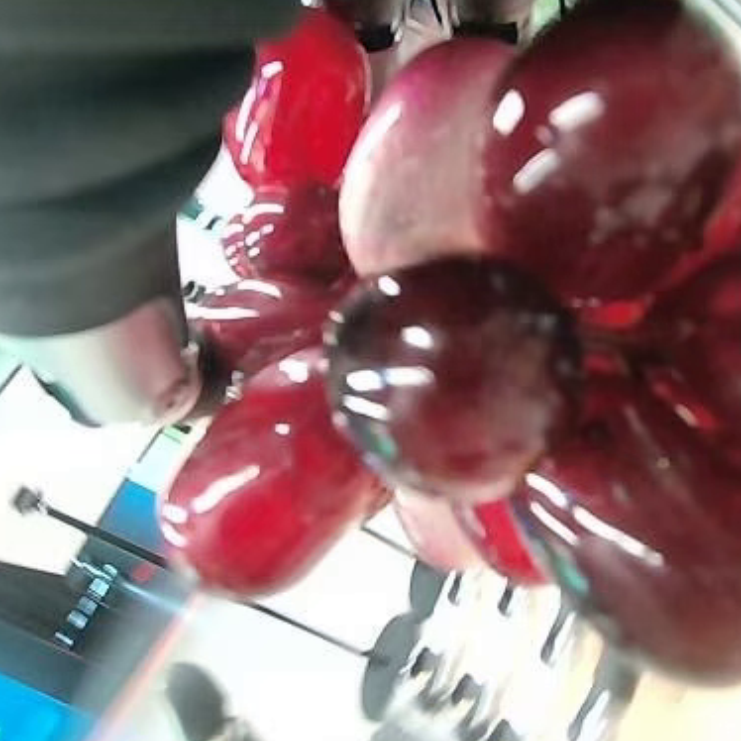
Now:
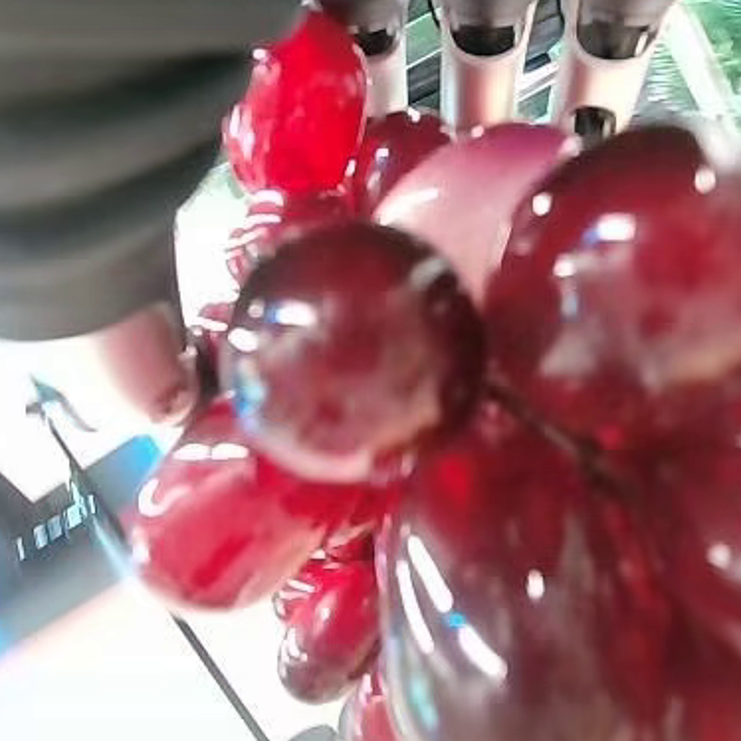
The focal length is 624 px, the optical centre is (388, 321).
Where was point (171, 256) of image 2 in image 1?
on the gripper
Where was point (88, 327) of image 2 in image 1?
on the gripper
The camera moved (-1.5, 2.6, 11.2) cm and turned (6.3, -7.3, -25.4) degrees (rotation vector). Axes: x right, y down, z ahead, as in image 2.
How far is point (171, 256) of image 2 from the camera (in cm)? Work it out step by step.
Same point in image 1: it moves with the camera, so can't triangulate
Estimated depth ≈ 7.8 cm
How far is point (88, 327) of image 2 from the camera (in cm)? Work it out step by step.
Same point in image 1: it moves with the camera, so can't triangulate
Estimated depth ≈ 7.6 cm
